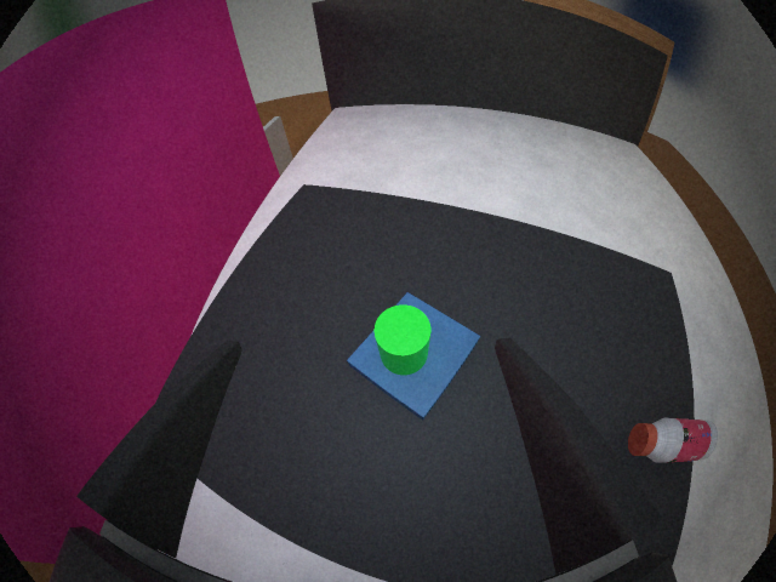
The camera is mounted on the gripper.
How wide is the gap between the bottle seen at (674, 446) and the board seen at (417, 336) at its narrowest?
17.9 centimetres
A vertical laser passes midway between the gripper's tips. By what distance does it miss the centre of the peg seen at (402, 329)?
4.9 centimetres
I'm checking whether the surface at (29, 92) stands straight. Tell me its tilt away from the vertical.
0°
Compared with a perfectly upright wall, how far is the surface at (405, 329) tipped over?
90°
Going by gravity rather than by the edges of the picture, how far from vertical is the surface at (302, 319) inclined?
90°
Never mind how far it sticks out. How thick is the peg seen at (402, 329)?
4.0 centimetres
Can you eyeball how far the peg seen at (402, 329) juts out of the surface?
4.5 centimetres
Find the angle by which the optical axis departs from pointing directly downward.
35°
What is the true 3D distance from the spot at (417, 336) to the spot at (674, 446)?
25.8 centimetres
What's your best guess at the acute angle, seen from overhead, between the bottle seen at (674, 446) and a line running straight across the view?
18°
